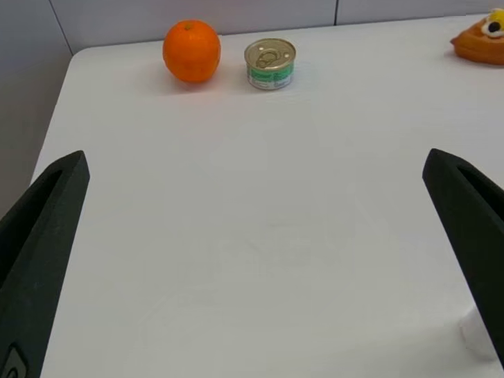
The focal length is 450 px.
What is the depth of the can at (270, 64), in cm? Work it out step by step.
Physical size ≈ 5.8 cm
Opposite edges: (247, 64), (293, 64)
Size in the image = 293 − 247 = 46 px
Depth = focal length × physical size / size in the image = 450 × 5.8 / 46 = 56.7 cm
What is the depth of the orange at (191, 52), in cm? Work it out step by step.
Physical size ≈ 7.6 cm
Opposite edges: (191, 20), (191, 82)
Size in the image = 82 − 20 = 62 px
Depth = focal length × physical size / size in the image = 450 × 7.6 / 62 = 55.2 cm
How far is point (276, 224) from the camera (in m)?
0.448
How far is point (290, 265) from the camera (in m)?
0.417
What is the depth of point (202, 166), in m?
0.507
